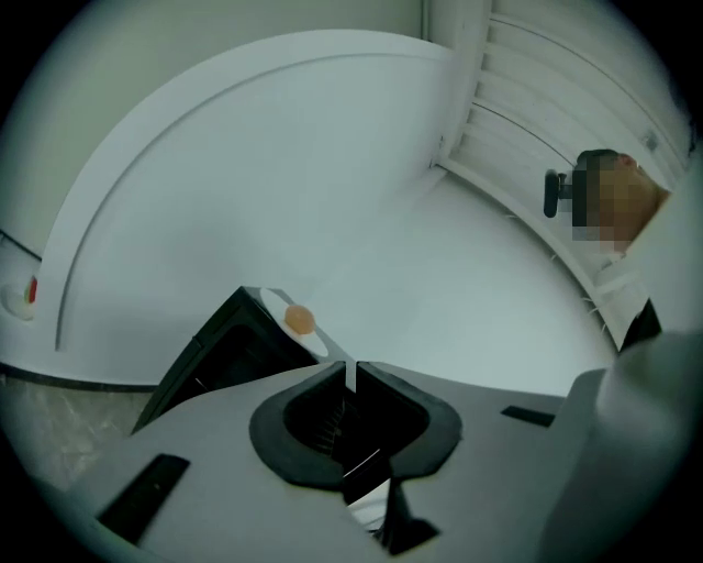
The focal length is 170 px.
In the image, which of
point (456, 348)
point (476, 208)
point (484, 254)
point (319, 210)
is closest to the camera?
point (319, 210)

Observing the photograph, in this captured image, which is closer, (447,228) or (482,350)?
(482,350)

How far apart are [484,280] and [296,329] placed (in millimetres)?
1260

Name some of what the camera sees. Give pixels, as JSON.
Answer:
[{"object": "top plate", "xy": [275, 304]}]

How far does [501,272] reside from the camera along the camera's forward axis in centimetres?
100.3

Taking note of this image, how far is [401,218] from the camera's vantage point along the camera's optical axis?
1.200m

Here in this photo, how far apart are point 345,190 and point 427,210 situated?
774mm

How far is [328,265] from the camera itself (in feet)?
3.559

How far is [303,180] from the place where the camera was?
1.929 feet

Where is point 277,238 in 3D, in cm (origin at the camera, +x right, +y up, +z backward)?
(-32.9, 18.4, -66.8)

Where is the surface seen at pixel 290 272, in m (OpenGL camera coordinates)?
(-0.343, 0.046, -0.869)

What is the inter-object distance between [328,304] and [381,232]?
24.50 inches

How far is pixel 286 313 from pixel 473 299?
1.146 m

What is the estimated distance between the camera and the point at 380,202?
1138 millimetres

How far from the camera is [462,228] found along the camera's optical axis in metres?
1.146

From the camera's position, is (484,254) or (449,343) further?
(484,254)

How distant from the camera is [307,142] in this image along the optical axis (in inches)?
19.01

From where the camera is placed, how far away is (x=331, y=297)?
1020mm
